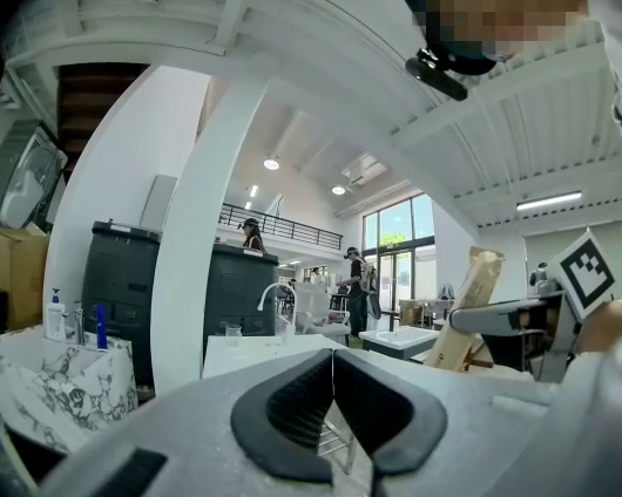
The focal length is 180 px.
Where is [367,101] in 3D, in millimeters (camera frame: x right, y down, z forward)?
(517, -1473, 1433)

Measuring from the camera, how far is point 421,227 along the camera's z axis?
5128mm

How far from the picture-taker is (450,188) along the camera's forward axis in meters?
2.391

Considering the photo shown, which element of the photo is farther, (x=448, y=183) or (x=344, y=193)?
(x=344, y=193)

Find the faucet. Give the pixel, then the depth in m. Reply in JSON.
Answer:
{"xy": [290, 332], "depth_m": 0.988}

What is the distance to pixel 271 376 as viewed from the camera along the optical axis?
2.62 inches

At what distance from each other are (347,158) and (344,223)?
10.022 ft

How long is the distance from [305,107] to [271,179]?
5285mm

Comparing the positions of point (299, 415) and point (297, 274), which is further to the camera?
point (297, 274)

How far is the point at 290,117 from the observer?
4.329 m

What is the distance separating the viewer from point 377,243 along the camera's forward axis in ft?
21.607

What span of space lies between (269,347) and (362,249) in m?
6.593

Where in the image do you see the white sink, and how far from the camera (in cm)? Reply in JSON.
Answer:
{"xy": [264, 349], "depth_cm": 87.3}

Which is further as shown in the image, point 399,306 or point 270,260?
point 399,306

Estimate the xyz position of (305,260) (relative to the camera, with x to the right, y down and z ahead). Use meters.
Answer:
(-0.223, 0.506, 7.323)

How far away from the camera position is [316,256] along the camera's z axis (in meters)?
6.945

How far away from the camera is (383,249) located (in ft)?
20.604

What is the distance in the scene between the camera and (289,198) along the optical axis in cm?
672.7

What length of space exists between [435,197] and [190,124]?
4.046 meters

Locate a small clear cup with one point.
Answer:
(232, 334)
